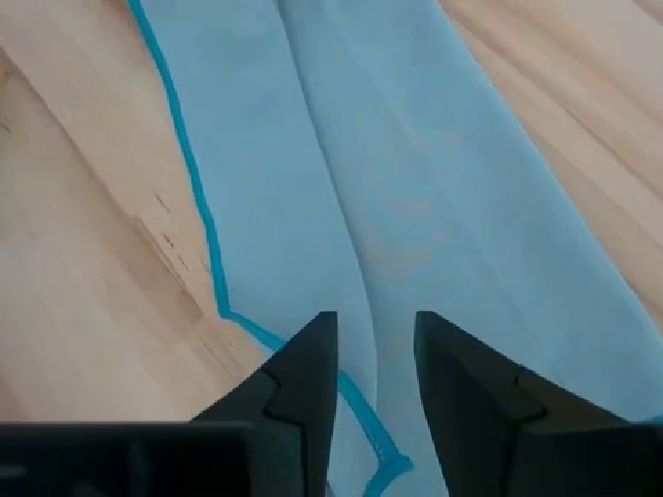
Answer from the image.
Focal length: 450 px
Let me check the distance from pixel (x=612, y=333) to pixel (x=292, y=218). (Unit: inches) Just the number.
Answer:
6.3
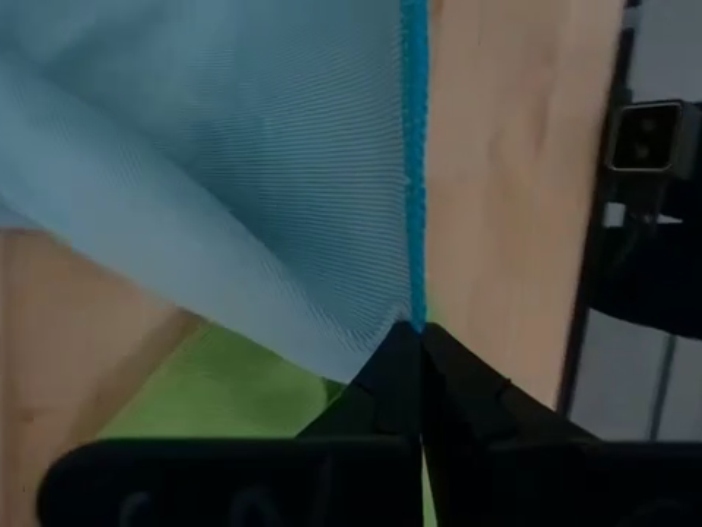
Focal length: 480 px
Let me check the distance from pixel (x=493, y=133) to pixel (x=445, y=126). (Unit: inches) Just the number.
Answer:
1.5
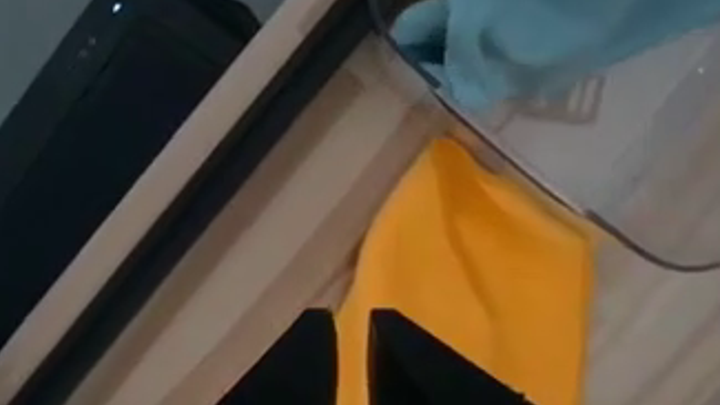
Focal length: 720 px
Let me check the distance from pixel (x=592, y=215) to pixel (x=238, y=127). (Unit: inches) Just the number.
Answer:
7.0
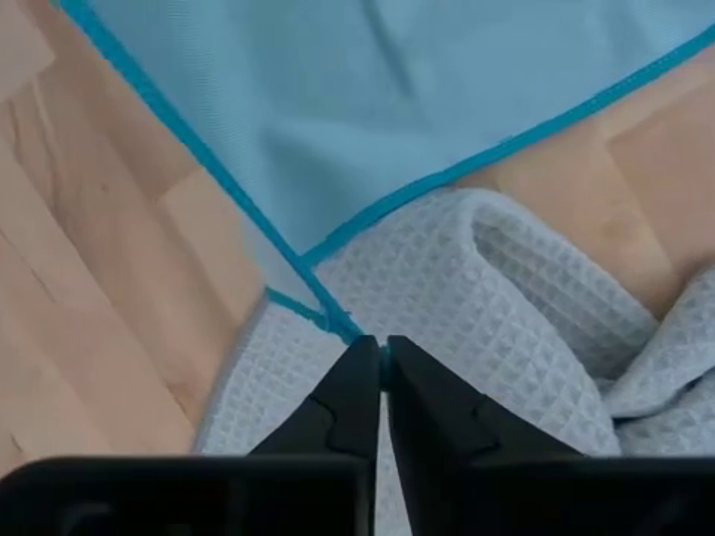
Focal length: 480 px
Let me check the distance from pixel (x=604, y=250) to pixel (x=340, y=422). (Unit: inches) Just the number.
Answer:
7.2
